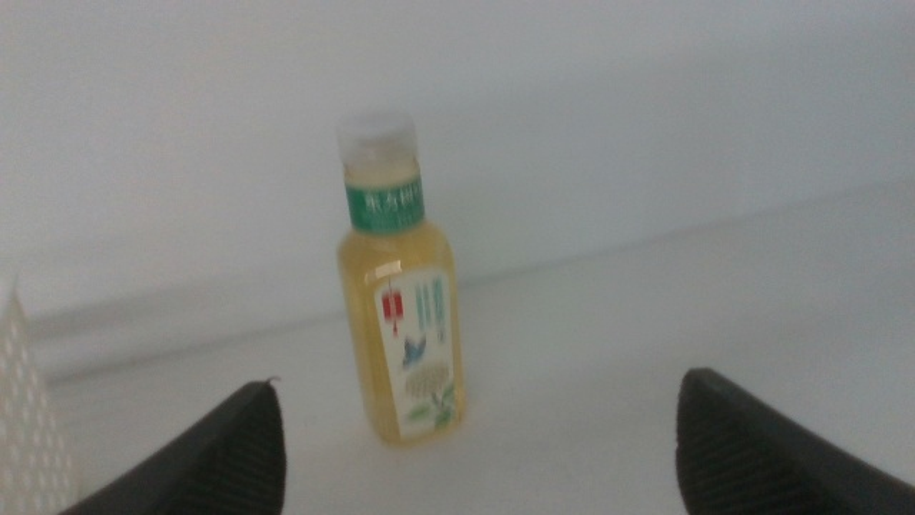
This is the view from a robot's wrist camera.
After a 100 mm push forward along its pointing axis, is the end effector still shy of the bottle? yep
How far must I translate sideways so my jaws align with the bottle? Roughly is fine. 38 mm left
